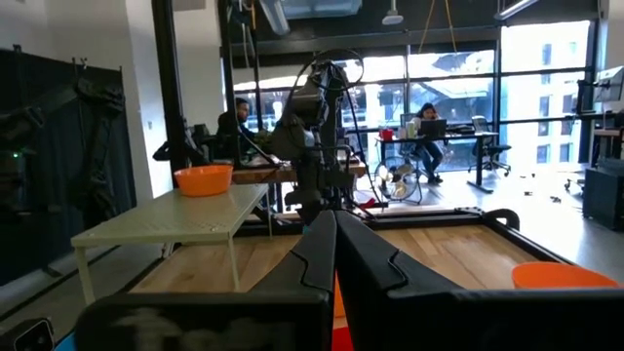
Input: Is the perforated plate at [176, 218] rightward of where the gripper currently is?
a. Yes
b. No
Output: b
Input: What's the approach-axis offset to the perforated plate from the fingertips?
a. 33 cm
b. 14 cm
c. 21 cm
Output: a
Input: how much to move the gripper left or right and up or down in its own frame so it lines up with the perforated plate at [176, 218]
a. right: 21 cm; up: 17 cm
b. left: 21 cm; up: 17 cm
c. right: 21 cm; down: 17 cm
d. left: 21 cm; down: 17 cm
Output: d
